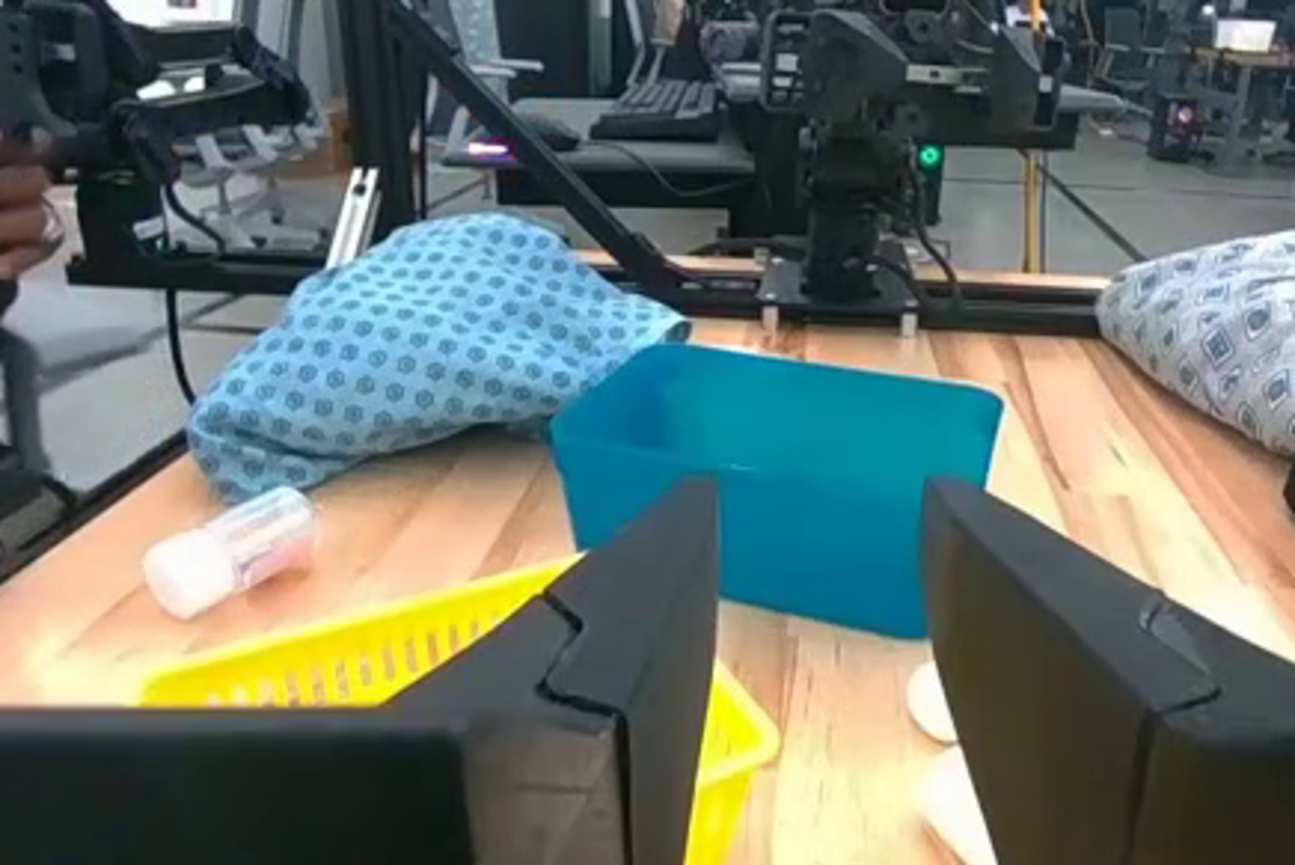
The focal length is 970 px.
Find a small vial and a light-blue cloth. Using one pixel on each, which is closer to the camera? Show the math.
Small vial: pixel (256, 542), depth ~ 40.2 cm
Light-blue cloth: pixel (435, 340), depth ~ 49.4 cm
Comparison: 40.2 < 49.4
Closer to the camera: small vial
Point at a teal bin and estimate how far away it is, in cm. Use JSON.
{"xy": [824, 441], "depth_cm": 49.4}
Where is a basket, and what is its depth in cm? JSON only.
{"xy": [343, 664], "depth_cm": 29.8}
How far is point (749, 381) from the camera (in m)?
0.502
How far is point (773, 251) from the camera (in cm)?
88.1
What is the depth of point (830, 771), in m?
0.323
